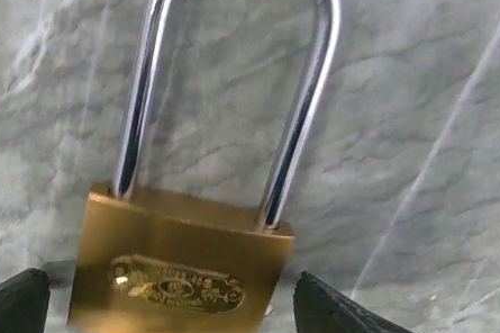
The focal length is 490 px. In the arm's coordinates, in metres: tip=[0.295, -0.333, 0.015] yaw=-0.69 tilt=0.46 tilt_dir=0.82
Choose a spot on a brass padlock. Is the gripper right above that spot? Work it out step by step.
Brass padlock: at (182, 253)
Going straight down, the gripper lands at: (170, 279)
Gap right in the image: about 0.004 m
Gap up in the image: about 0.012 m
Image right, in the arm's axes = (cos(yaw), sin(yaw)) = (cos(-0.69), sin(-0.69)) = (0.771, -0.637)
Image up, in the arm's axes = (-sin(yaw), cos(yaw)) = (0.637, 0.771)
Move = gap right * image right + gap up * image up = 0.004 * (0.771, -0.637) + 0.012 * (0.637, 0.771) = (0.011, 0.007) m
New position = tip + move = (0.295, -0.333) + (0.011, 0.007) = (0.306, -0.326) m
Length of the move = sqrt(0.011^2 + 0.007^2) = 0.013 m
Lined up (within 0.02 m)? 0.013 < 0.02, so yes
